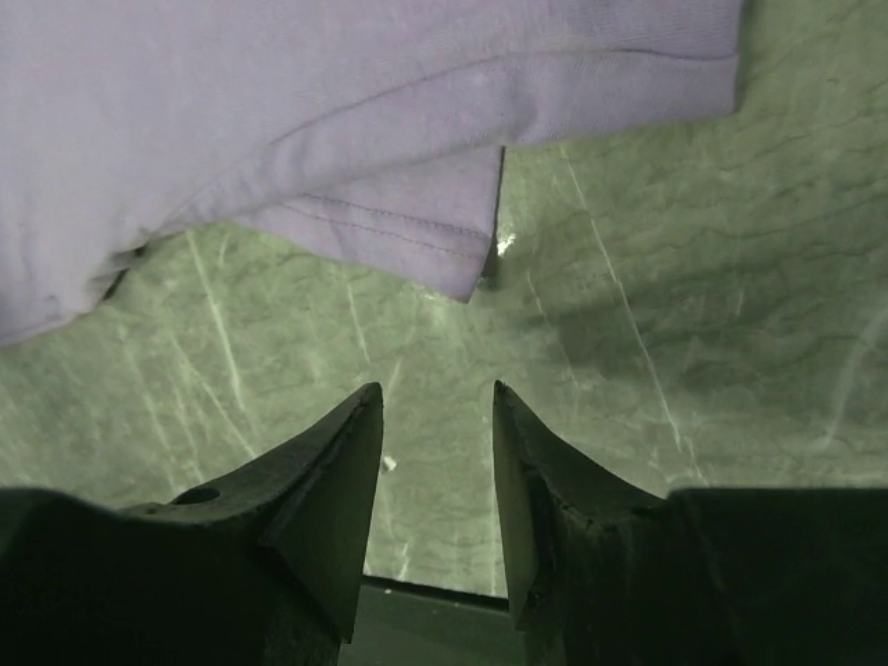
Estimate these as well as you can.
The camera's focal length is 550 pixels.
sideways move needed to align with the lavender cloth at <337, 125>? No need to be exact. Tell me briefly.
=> 25 mm to the left, more or less.
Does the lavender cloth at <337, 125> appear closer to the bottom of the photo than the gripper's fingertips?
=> No.
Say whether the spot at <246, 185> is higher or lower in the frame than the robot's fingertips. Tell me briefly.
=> The spot at <246, 185> is higher in the frame.
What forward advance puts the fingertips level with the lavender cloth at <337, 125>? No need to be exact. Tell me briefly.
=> Close to 45 mm.
